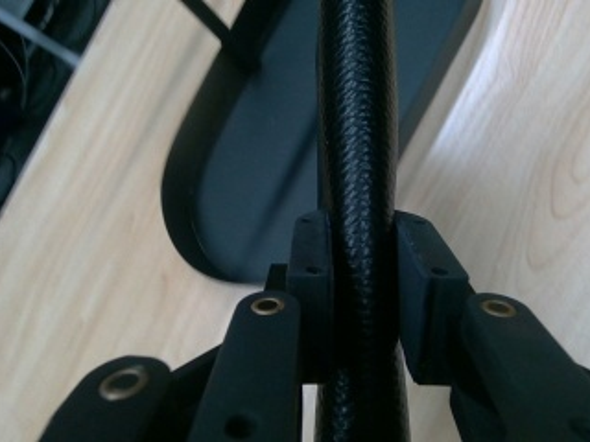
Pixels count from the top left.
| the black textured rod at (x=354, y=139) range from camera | 10.4 centimeters |
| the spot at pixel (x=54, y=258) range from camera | 38.3 centimeters |
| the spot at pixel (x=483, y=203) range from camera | 21.9 centimeters |
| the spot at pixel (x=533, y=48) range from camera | 22.4 centimeters |
